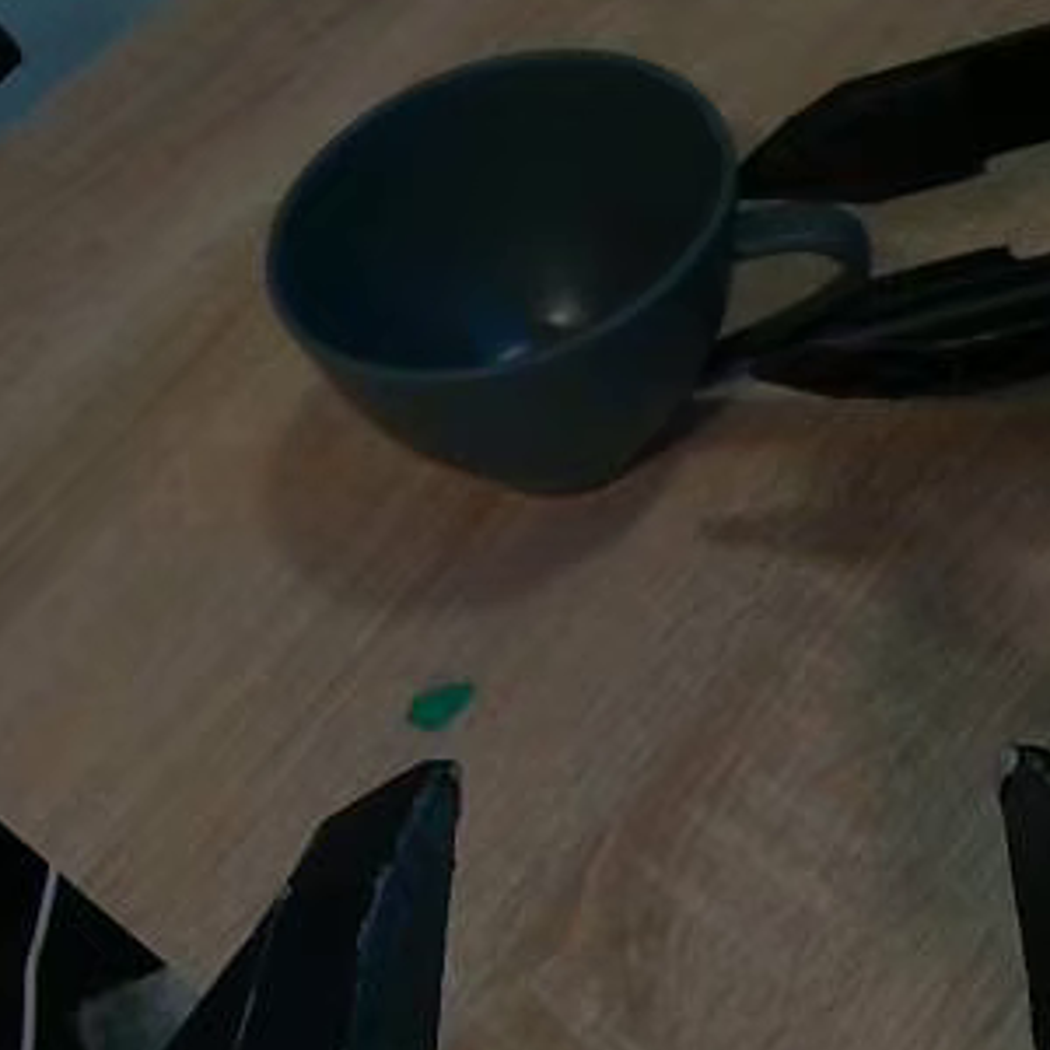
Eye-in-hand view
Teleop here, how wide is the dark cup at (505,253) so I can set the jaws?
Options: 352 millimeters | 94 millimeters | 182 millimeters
94 millimeters

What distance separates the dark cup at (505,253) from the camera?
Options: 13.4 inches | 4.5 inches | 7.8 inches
13.4 inches

